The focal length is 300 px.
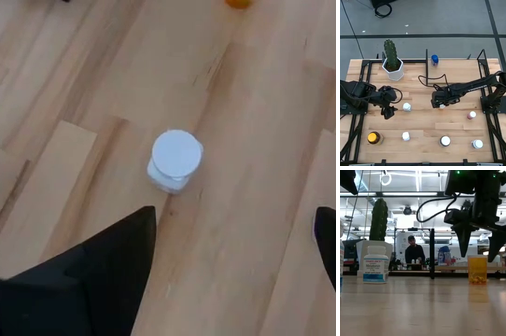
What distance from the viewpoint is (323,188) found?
323 mm

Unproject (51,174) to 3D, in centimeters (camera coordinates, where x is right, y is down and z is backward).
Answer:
(-11.6, 0.6, -32.6)

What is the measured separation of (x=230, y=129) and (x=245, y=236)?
0.119m

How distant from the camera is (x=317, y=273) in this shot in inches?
12.08

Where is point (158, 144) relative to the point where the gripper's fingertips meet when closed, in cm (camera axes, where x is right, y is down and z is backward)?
(-3.3, -3.9, -13.9)

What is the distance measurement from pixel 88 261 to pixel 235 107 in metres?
0.300

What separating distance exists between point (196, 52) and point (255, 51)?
0.071 meters

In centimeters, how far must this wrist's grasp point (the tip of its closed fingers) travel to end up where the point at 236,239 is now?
22.0

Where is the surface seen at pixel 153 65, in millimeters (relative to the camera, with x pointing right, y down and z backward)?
(-15, -115, -347)

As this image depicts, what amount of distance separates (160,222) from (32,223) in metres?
0.123

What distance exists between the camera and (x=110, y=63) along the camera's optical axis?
34.7 cm

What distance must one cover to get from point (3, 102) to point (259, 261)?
314 mm

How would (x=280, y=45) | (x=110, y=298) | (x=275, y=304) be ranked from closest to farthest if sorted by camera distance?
(x=110, y=298), (x=275, y=304), (x=280, y=45)

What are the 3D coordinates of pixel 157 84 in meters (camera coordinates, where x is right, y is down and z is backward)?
(-0.011, -0.093, -0.343)

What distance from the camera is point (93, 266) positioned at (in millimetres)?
66

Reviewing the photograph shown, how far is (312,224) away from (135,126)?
22.2 centimetres

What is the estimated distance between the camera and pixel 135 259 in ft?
0.281

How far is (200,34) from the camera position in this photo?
35.5 centimetres

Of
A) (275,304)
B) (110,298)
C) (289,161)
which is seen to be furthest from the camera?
(289,161)

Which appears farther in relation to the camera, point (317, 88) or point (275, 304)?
point (317, 88)

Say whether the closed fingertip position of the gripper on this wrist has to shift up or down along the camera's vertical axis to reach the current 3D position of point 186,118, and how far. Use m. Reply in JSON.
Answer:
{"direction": "up", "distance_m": 0.075}

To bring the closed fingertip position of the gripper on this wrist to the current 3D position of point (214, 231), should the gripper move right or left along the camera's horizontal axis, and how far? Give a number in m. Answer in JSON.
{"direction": "right", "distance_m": 0.023}

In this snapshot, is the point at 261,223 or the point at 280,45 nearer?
the point at 261,223

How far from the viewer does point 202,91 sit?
342 mm

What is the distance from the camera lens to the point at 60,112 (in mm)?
337

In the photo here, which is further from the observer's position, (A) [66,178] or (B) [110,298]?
(A) [66,178]

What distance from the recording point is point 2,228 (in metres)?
0.317
